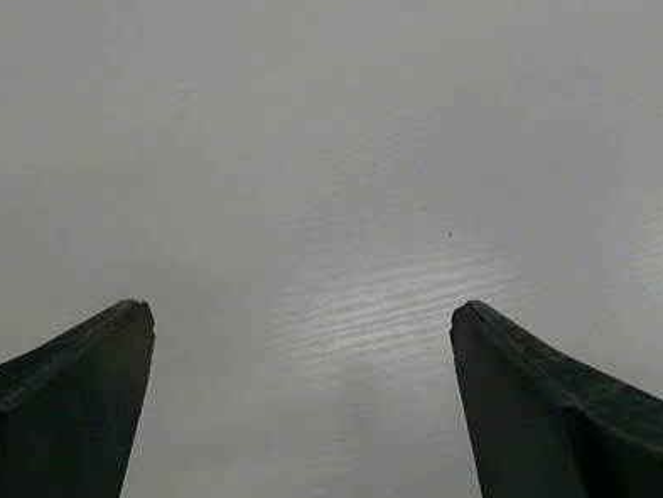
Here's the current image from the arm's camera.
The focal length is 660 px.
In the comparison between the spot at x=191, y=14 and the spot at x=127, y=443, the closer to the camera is the spot at x=127, y=443.
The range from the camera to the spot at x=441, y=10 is 28.8 cm.
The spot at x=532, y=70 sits 27.5 cm from the camera.
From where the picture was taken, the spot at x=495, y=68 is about 27.9 cm away.
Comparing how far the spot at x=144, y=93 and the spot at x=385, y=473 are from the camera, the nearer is the spot at x=385, y=473.
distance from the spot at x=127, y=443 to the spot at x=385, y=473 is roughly 14.8 cm
